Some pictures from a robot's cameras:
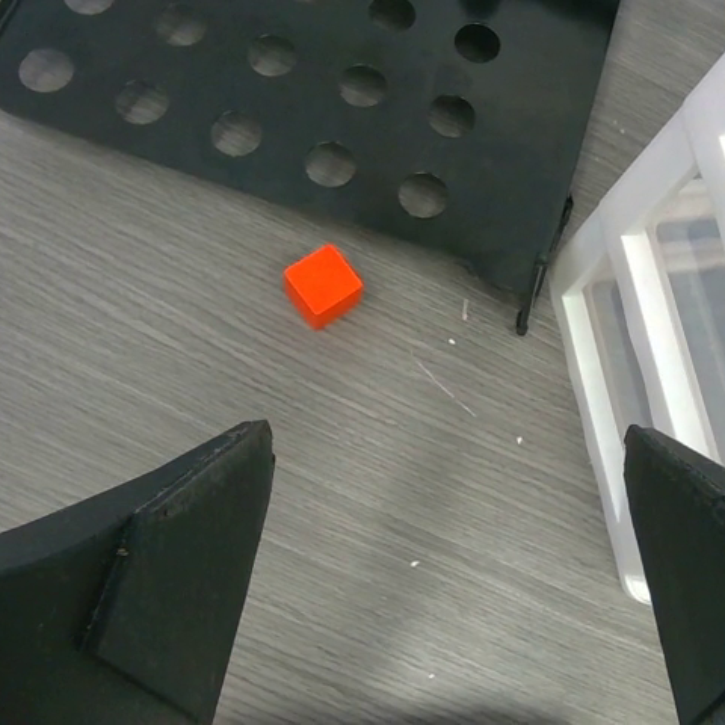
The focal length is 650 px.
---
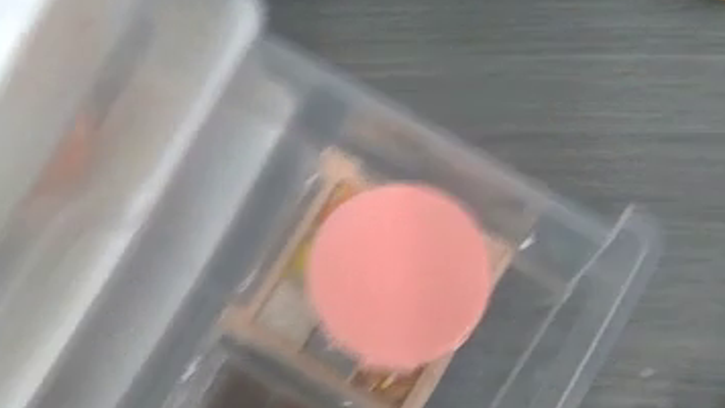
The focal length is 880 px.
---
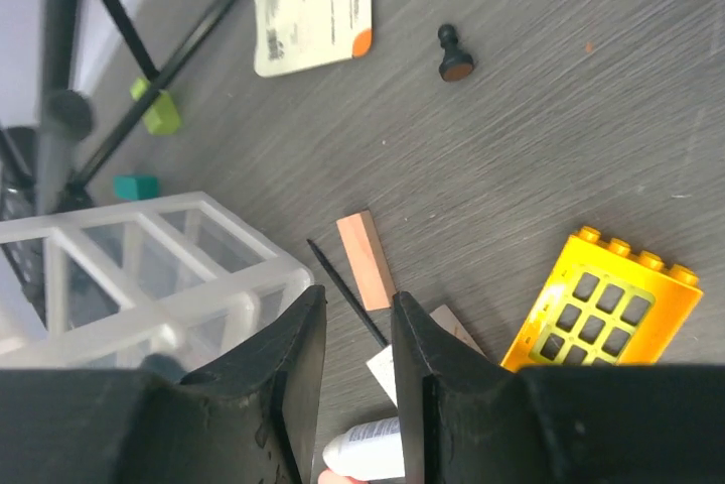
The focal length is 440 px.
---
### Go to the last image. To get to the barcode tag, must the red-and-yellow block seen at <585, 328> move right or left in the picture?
left

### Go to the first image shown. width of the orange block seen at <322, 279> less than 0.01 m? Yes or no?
no

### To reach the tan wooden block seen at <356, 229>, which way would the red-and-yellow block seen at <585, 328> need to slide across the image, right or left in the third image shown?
left

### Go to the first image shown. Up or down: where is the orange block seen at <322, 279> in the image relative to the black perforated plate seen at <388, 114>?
down

